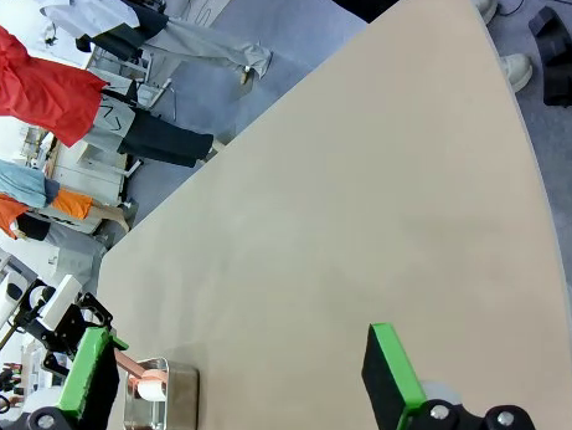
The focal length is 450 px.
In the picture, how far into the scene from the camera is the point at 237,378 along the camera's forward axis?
0.55 m

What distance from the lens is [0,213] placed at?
3770 mm

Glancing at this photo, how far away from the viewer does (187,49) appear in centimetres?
237.8

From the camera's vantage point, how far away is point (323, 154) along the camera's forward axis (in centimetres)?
53.4

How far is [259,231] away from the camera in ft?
1.96

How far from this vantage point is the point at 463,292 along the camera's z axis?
13.34 inches

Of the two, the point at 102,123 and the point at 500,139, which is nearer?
the point at 500,139

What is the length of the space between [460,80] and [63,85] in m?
2.17

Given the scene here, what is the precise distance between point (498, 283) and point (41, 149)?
183.92 inches

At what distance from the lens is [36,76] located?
76.41 inches

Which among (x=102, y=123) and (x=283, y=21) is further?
(x=283, y=21)

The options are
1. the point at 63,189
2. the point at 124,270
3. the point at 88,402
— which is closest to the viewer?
the point at 88,402

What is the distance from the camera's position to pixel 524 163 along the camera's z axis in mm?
321

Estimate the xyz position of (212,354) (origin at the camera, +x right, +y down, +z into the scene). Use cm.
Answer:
(-10.3, 20.0, 61.6)

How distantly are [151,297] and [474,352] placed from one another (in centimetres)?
67.7

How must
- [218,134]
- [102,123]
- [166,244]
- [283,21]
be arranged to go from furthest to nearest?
[218,134], [283,21], [102,123], [166,244]

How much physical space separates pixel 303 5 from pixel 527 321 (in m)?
2.54

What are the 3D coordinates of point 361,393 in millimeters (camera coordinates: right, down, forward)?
(72, 164, 389)

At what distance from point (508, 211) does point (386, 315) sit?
0.472 ft

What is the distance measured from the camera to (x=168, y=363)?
0.61 m

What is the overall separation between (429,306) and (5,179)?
3.80 m

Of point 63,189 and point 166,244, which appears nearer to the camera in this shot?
point 166,244

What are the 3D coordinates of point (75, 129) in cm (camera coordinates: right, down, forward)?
(-109.5, -45.0, 213.8)
